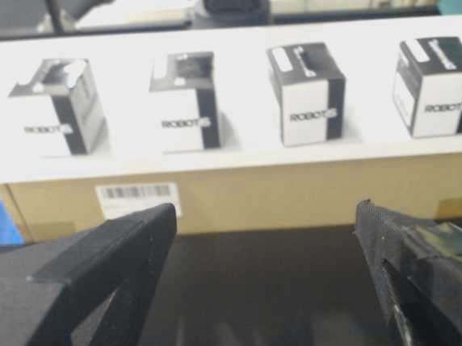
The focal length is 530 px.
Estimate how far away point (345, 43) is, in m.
0.52
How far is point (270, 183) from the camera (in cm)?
44.9
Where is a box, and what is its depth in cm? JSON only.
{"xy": [438, 78], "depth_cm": 37.0}
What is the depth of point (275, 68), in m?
0.39
